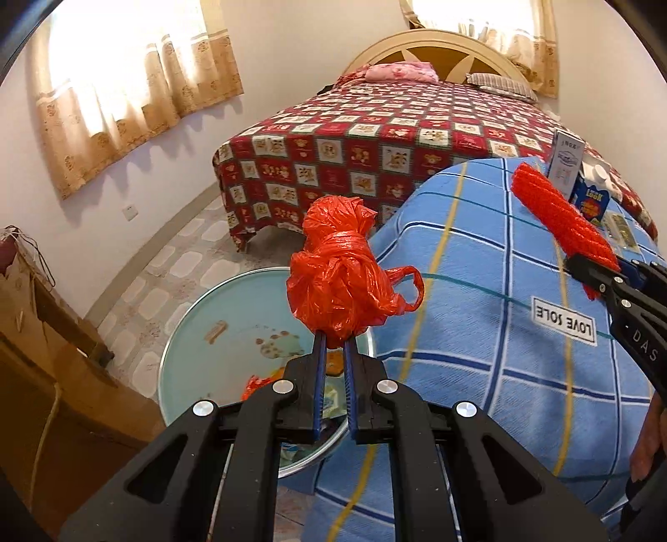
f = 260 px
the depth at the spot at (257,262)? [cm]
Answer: 119.2
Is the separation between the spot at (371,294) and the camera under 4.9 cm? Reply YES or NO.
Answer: NO.
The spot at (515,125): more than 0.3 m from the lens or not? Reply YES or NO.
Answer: YES.
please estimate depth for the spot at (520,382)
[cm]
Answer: 14.3
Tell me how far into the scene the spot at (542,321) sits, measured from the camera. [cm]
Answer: 17.8
